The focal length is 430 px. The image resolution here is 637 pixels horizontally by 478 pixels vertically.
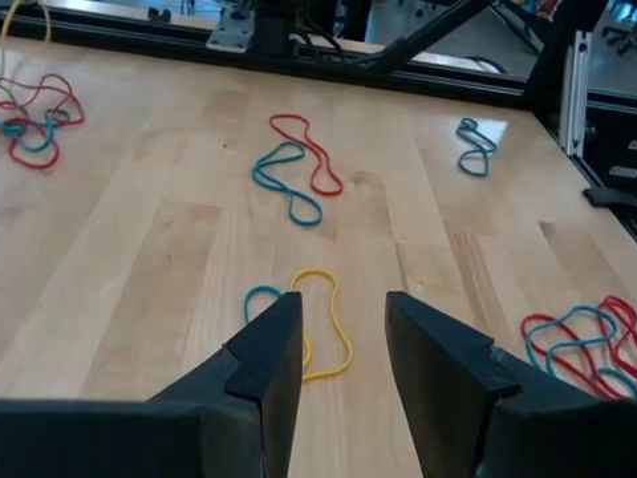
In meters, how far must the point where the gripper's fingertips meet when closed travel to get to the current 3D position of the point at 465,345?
0.04

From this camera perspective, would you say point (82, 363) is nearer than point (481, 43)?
Yes

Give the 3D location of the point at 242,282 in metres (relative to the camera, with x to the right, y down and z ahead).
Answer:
(-0.052, 0.029, 0.288)

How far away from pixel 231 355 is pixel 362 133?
0.43 metres

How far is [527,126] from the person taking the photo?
552 mm

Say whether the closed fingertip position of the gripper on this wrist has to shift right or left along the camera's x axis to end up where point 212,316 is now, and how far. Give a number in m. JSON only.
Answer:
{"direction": "left", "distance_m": 0.072}

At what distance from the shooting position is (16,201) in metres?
0.31

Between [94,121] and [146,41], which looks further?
[146,41]

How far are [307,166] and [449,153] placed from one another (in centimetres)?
16.6

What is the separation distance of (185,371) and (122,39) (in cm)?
47.1

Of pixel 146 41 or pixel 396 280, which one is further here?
pixel 146 41

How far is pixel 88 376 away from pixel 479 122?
50.2 cm

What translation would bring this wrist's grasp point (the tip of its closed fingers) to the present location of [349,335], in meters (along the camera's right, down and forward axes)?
(0.013, 0.040, 0.161)

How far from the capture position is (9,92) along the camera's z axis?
422mm

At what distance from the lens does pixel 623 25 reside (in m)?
3.97

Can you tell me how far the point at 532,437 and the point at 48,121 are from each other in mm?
463

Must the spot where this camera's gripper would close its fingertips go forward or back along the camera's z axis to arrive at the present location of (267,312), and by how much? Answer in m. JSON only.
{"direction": "back", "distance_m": 0.018}

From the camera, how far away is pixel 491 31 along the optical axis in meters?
3.69

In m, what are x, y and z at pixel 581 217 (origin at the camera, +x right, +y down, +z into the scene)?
(0.251, -0.021, 0.416)

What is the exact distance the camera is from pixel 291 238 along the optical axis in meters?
0.33

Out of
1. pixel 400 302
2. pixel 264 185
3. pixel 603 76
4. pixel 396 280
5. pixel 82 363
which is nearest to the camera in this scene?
pixel 400 302

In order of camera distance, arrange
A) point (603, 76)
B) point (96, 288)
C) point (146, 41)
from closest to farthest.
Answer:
point (96, 288)
point (146, 41)
point (603, 76)

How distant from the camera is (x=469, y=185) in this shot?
1.400 feet

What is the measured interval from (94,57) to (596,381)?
0.59 m

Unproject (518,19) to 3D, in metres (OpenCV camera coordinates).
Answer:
(1.688, -1.860, 3.685)

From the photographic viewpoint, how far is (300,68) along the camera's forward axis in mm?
553

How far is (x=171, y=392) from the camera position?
2.36 inches
